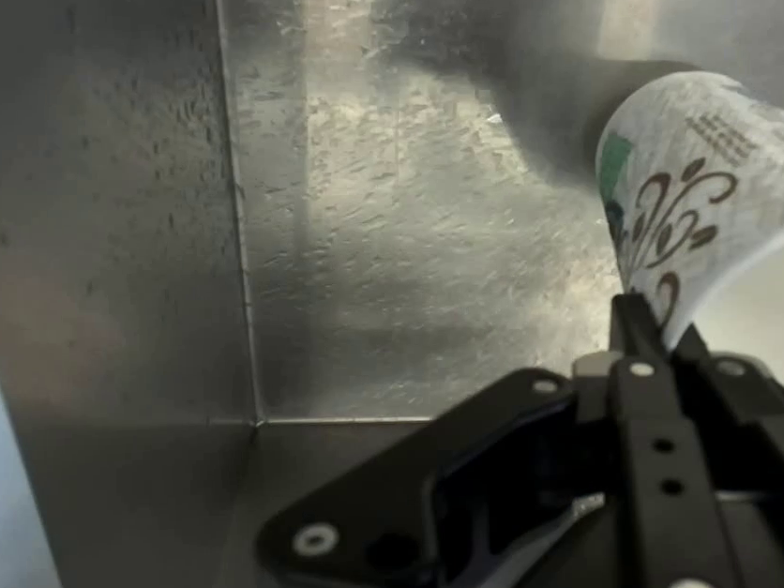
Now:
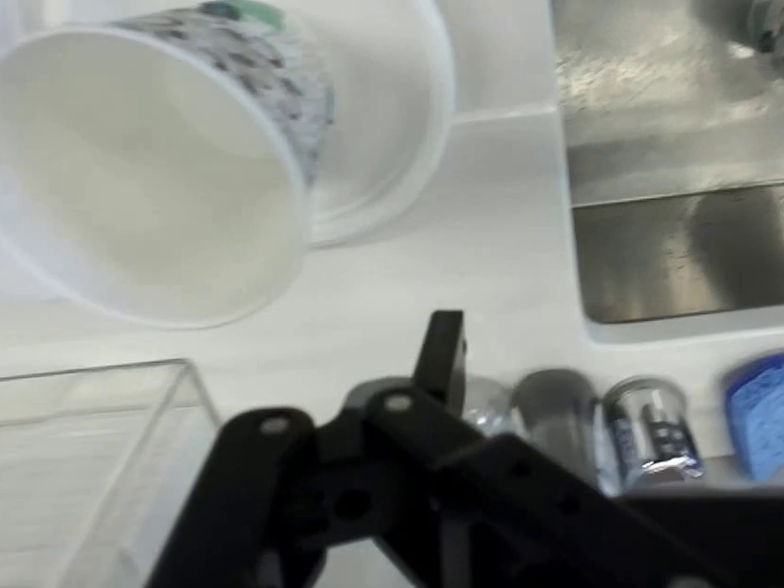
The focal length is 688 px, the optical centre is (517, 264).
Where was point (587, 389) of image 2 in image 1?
out of view
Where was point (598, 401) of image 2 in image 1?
out of view
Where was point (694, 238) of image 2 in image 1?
hidden
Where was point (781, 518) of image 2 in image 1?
on the gripper
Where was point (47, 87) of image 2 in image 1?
out of view
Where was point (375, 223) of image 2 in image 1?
out of view
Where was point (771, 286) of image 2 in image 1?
out of view
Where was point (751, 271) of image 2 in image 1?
out of view
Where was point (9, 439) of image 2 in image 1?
out of view
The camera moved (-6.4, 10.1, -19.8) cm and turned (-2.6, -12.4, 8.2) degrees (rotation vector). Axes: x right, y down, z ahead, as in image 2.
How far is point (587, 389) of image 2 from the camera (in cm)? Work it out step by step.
Same point in image 1: out of view, so can't triangulate
Estimated depth ≈ 36.1 cm
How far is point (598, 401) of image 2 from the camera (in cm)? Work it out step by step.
Same point in image 1: out of view, so can't triangulate
Estimated depth ≈ 36.6 cm
